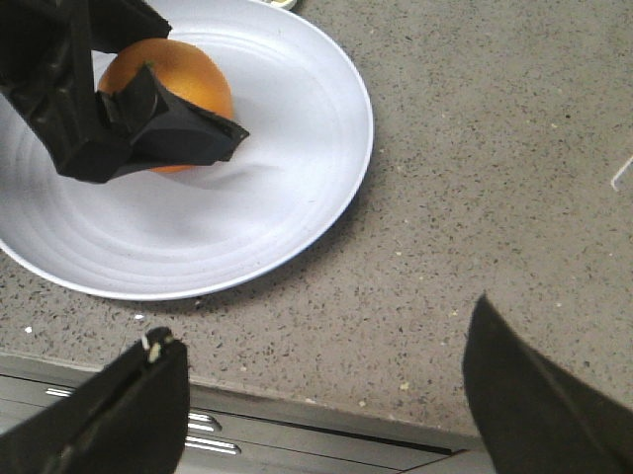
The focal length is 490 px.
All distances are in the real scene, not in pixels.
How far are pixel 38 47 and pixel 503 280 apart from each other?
244 millimetres

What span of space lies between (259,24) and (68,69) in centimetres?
18.1

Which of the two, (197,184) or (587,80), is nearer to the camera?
(197,184)

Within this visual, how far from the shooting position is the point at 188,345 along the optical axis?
9.63 inches

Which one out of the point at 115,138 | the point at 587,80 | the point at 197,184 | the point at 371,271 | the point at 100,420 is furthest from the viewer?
the point at 587,80

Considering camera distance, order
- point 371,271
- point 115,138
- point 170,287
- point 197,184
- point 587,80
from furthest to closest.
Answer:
1. point 587,80
2. point 197,184
3. point 371,271
4. point 170,287
5. point 115,138

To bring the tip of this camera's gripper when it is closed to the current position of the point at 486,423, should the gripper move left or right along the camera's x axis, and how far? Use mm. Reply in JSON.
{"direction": "right", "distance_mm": 33}

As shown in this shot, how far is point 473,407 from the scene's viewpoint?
111 millimetres

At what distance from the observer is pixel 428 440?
244 millimetres

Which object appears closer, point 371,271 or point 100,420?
point 100,420

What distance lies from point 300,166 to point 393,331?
0.113 m

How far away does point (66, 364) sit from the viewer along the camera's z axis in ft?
0.781

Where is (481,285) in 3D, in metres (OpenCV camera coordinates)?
(0.091, 0.033, 0.266)

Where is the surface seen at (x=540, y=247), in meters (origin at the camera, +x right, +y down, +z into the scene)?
(0.130, 0.012, 0.280)

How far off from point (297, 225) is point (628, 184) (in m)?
0.210

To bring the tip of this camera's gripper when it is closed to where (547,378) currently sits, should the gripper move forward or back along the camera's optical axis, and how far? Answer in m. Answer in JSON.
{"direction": "back", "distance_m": 0.032}

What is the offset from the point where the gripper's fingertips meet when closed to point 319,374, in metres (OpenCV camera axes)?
(0.000, 0.041, 0.123)

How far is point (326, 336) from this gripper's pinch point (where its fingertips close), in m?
0.134

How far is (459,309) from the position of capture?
0.259 metres

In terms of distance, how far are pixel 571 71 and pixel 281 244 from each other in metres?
0.255

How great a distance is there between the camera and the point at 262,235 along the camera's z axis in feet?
0.890

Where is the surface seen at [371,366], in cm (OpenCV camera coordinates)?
(2.9, 7.0, 24.2)

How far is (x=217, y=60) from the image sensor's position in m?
0.339

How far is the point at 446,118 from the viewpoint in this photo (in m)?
0.327

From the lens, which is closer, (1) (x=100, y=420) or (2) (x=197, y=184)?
(1) (x=100, y=420)

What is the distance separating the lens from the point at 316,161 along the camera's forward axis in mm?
298

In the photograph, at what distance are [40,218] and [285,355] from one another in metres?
0.159
